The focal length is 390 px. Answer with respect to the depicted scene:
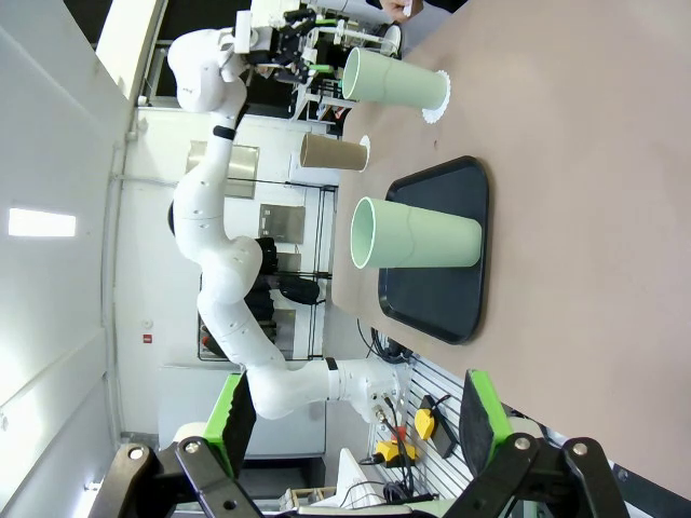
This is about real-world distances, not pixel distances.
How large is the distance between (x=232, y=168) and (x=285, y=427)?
3.12 m

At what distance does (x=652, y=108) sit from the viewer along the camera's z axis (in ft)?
0.80

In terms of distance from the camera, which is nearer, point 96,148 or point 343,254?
point 343,254

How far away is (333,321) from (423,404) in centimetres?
337.0

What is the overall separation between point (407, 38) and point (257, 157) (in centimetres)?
217.7

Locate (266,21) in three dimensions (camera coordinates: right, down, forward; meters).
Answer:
(-0.655, -2.042, 2.678)

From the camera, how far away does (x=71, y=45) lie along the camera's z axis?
6.506 feet

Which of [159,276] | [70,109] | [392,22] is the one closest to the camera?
[70,109]

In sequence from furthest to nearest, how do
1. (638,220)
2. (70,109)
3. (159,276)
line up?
(159,276) > (70,109) > (638,220)

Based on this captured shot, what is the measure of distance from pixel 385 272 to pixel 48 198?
2.66m

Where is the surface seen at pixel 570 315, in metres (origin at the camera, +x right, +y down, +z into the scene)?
(0.222, 0.042, 0.345)

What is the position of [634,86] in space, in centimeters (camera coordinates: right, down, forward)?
(26.2, -17.0, 25.9)

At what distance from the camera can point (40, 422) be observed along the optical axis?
195.3 cm

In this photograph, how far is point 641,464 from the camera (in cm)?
23.5

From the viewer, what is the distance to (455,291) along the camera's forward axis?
55.3cm

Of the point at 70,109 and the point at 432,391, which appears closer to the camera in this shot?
the point at 432,391

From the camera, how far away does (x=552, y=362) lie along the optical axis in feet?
1.19

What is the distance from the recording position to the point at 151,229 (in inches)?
152.03

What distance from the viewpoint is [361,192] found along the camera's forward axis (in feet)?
3.23

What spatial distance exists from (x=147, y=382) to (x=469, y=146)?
172.37 inches

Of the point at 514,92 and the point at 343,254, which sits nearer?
the point at 514,92

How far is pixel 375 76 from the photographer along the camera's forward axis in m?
0.54

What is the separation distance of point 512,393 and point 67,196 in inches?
128.11
